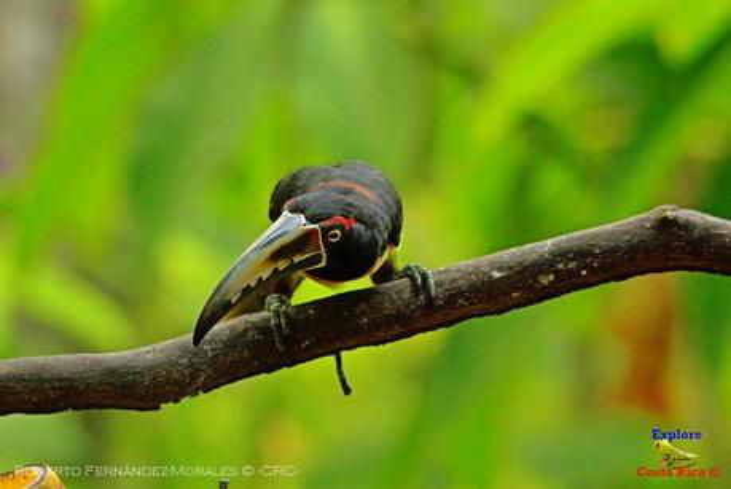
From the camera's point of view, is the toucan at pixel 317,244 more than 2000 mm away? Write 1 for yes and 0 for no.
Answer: 0
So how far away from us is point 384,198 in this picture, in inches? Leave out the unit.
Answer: 41.2
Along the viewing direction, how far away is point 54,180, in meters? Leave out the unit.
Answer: 1.123
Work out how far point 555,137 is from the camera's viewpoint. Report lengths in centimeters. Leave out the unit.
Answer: 119.3
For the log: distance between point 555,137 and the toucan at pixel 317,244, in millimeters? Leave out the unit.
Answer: 266
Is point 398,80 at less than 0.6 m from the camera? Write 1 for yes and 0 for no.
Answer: 0
